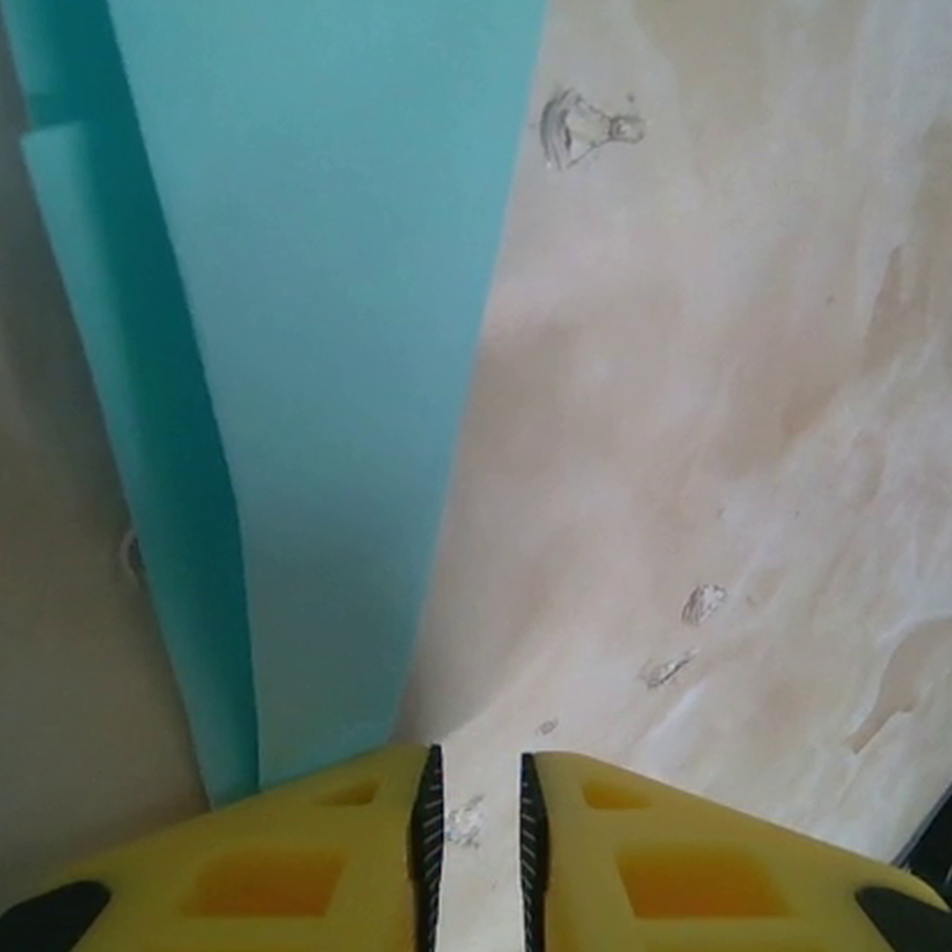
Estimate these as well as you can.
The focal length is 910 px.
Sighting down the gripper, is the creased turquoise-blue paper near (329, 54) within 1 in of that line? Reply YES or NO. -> NO.
